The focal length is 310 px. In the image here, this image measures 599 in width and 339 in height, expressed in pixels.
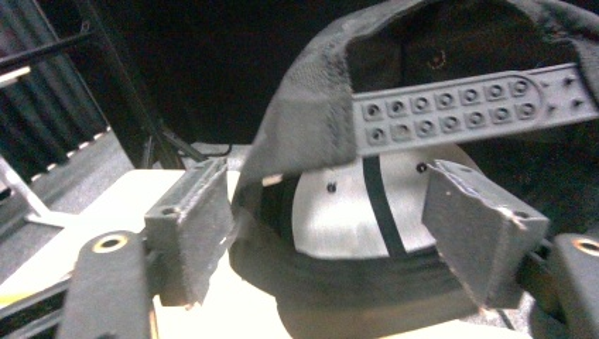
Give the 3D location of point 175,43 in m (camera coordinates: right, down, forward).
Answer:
(-0.493, -0.509, 1.228)

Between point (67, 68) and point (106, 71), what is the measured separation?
1.106m

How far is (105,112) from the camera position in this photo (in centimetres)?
135.3

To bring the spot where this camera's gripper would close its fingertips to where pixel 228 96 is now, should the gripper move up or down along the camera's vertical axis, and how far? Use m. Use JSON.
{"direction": "up", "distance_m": 0.320}

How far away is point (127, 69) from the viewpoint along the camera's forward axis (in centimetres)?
125.9

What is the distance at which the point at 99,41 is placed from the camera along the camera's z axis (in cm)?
117.0

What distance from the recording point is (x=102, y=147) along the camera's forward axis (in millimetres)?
2231

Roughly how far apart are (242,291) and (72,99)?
7.793 feet

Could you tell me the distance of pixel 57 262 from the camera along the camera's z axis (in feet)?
1.498

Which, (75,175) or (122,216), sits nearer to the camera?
(122,216)

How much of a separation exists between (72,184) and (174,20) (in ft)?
4.336

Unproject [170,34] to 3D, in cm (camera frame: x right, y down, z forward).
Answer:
(-50.9, -53.6, 121.0)

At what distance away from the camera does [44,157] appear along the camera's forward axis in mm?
1988

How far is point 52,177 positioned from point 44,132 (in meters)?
0.295

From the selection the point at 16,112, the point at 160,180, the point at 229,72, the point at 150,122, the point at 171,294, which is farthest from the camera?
the point at 16,112

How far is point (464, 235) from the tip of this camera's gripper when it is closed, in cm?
4.6

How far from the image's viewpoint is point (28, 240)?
59.43 inches

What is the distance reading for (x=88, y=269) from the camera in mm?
61

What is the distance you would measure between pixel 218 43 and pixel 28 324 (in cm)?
124.8

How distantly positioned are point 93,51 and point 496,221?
5.039ft

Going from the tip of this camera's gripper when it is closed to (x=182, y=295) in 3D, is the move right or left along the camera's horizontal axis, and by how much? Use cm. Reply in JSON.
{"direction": "left", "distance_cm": 4.0}

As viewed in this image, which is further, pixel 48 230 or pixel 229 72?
pixel 48 230

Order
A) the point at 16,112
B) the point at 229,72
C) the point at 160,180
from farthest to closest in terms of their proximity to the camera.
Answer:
the point at 16,112 > the point at 229,72 > the point at 160,180

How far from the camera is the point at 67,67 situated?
2.054 m

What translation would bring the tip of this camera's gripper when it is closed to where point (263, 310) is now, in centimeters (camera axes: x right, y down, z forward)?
(-4.9, 14.9, 22.5)

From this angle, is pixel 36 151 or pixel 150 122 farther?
pixel 36 151

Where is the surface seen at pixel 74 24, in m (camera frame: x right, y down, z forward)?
(-0.865, -0.559, 1.172)
